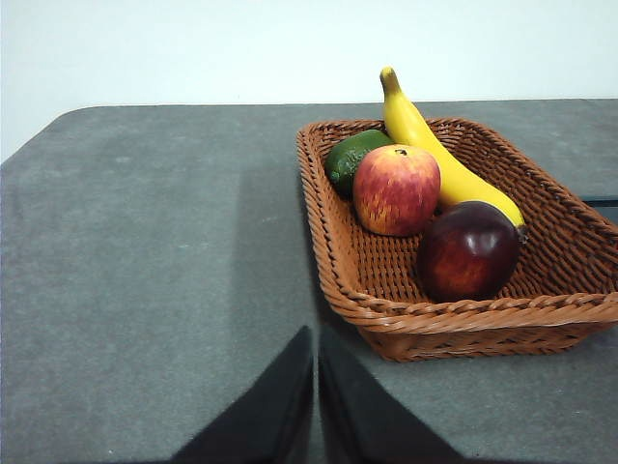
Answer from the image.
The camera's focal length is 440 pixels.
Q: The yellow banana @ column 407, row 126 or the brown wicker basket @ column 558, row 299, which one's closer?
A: Closer: the brown wicker basket
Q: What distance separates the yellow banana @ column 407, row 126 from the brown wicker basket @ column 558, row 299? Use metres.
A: Roughly 0.233 metres in a straight line.
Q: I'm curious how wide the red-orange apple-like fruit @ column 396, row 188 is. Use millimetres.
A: Roughly 65 millimetres.
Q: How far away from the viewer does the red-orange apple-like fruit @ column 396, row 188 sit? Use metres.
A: 0.329 metres.
